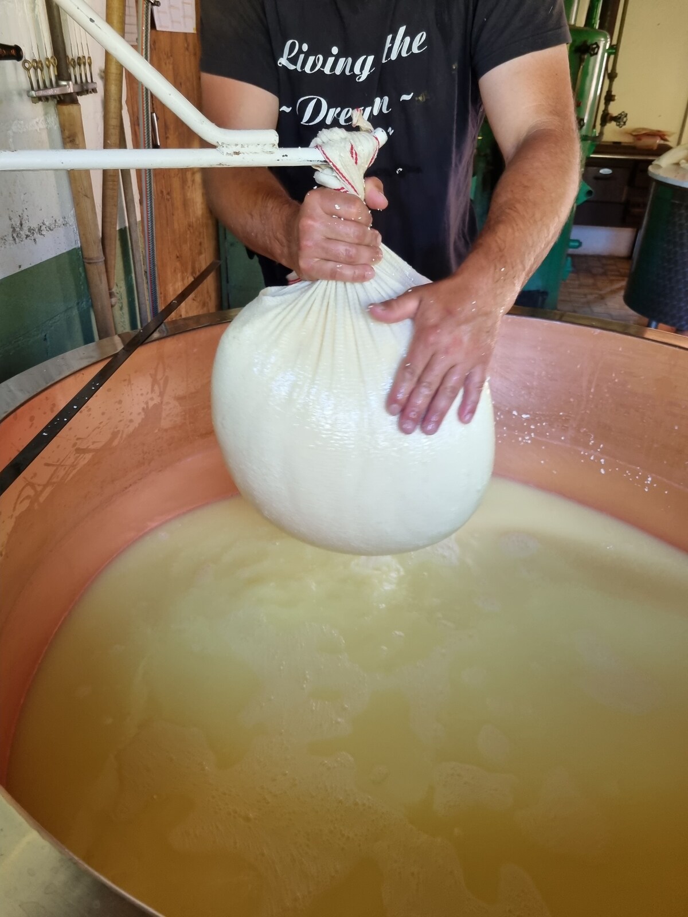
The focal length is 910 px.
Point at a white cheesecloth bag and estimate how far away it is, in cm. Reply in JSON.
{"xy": [337, 407], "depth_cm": 105.1}
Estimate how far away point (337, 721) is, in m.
1.174
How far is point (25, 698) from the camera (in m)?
1.186
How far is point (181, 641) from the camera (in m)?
1.281
